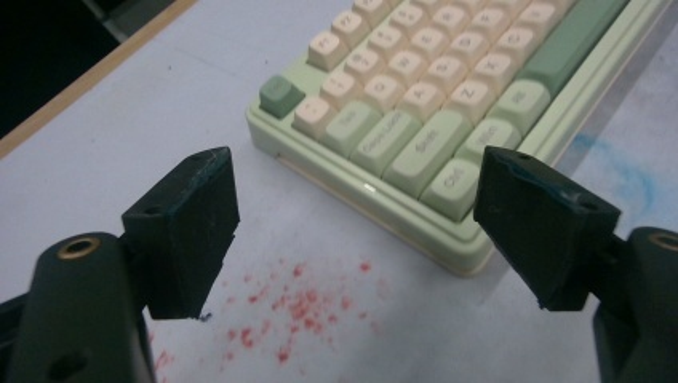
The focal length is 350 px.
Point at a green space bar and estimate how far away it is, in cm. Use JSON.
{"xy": [552, 66], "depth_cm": 14.5}
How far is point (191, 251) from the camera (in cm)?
7.9
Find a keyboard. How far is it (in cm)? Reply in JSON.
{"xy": [429, 78], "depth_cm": 16.1}
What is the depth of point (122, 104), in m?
0.297
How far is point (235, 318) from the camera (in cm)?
15.8
